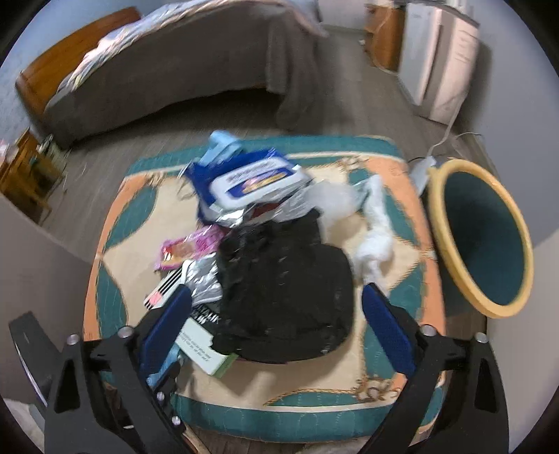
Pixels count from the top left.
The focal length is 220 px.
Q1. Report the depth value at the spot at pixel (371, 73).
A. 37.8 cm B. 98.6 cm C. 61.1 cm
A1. B

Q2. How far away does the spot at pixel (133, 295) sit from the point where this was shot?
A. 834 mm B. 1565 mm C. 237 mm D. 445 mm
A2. C

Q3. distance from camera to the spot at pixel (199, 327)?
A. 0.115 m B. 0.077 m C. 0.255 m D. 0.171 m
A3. D

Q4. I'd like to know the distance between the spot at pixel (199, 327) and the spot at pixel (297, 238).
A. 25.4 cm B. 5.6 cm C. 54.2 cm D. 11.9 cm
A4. D

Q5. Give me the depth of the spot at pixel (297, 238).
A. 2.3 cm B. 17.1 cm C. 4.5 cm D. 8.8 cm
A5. B

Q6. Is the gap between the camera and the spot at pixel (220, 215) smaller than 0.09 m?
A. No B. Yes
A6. A

